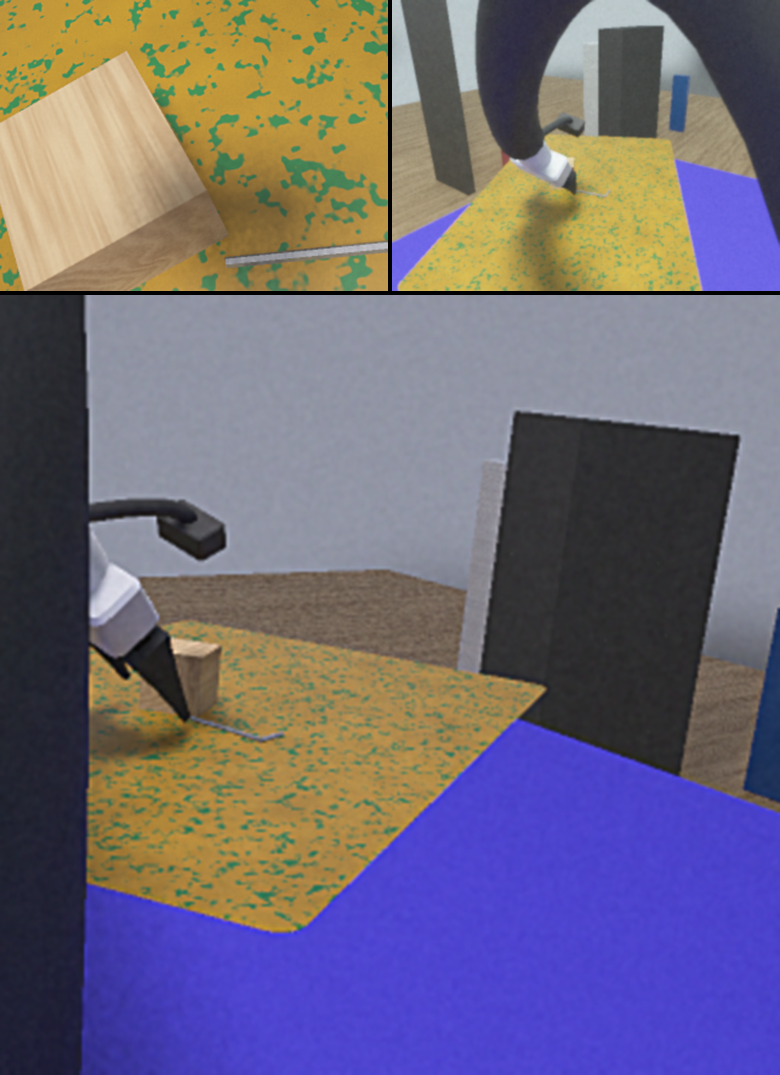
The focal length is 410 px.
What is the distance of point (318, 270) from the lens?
5.62 inches

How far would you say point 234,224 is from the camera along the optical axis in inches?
6.06

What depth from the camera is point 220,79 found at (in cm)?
18.1

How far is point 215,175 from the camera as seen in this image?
0.536 ft

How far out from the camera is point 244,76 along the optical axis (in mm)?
180

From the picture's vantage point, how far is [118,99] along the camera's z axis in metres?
0.122

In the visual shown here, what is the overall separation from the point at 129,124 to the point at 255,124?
0.067m

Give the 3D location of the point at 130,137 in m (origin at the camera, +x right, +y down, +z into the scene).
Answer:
(-0.018, -0.002, 0.115)

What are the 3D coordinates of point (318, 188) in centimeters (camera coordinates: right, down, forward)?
(4.5, 1.6, 15.4)

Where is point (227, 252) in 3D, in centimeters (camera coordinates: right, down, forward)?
(1.2, 3.9, 15.0)

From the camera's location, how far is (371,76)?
0.168 meters

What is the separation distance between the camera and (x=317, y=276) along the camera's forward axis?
0.142 meters

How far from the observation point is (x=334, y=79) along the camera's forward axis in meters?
0.171
